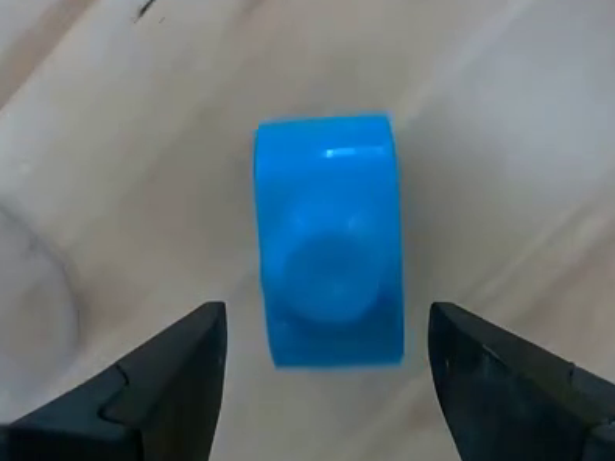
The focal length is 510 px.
For this image, determine the depth of the single blue block at x=326, y=242. Give it in metres. Digits only. 0.095
what's the real distance the point at x=603, y=19 to the point at x=139, y=273
Give it in metres. Digits only. 0.150
